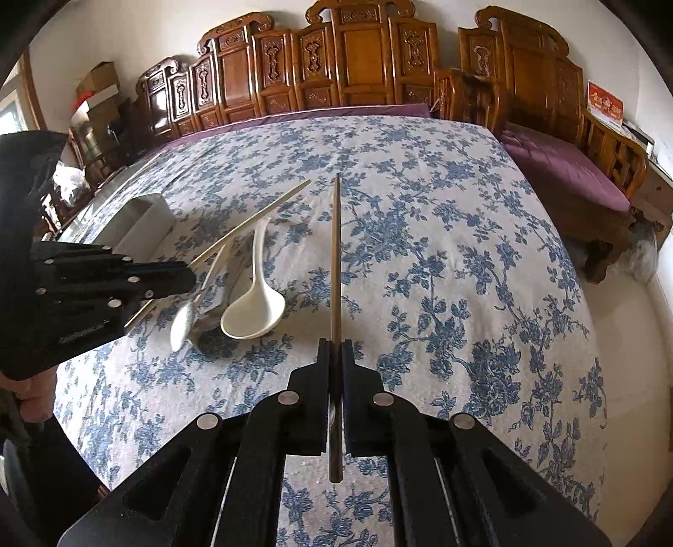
Which is nearest the camera out of the spot at 332,373 and the spot at 393,128?
(a) the spot at 332,373
(b) the spot at 393,128
a
What's the straight distance from the spot at 425,145 over to the spot at 530,335?
(a) 8.0 inches
(b) 14.7 inches
b
The spot at 425,145 nearer to the lens than the spot at 446,300?
(a) Yes
(b) No
b
Camera distance of the spot at 411,338?
(a) 2.1 inches
(b) 1.1 inches
(c) 3.9 inches
(d) 7.4 inches
d
If I'm looking through this camera, how far away is the spot at 388,110?
(a) 53.6 inches
(b) 35.0 inches
b
Work out how far the spot at 530,335 is from the camera's viewpoint.
(a) 24.0 inches
(b) 12.7 inches
(c) 6.7 inches
(d) 3.5 inches
c
Find the distance between the spot at 388,110 and the spot at 446,300.
(a) 22.4 inches
(b) 39.8 inches
b
